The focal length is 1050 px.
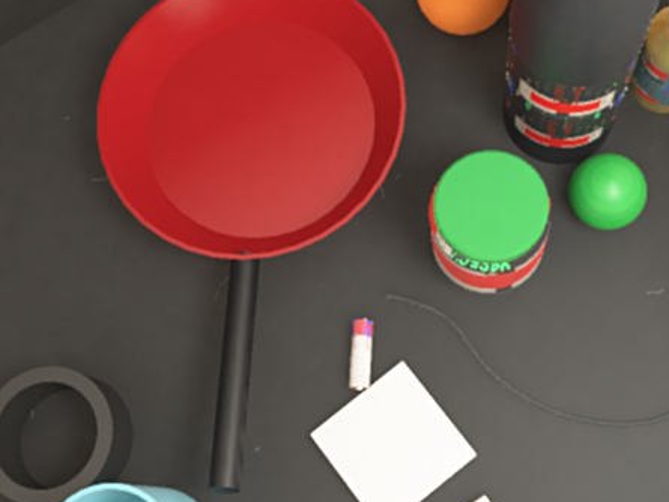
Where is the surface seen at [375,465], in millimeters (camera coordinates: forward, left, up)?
(772, -30, -156)

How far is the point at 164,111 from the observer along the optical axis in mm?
863

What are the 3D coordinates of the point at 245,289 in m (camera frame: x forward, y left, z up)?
(0.773, 0.064, -0.028)

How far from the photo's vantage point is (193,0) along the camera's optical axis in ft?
2.788

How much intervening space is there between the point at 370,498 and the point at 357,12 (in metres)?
0.370

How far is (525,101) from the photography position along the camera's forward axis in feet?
2.385

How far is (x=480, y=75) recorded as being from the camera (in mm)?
842

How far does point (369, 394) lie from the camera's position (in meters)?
0.785

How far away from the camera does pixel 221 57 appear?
0.868 metres

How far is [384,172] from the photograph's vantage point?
2.574 ft

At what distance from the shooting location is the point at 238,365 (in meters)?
0.748

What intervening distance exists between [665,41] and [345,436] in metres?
0.366

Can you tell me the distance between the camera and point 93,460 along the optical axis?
0.756 m

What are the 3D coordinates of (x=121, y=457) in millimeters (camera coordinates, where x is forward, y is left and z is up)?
(785, 156, -151)

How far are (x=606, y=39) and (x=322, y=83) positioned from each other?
30.4cm
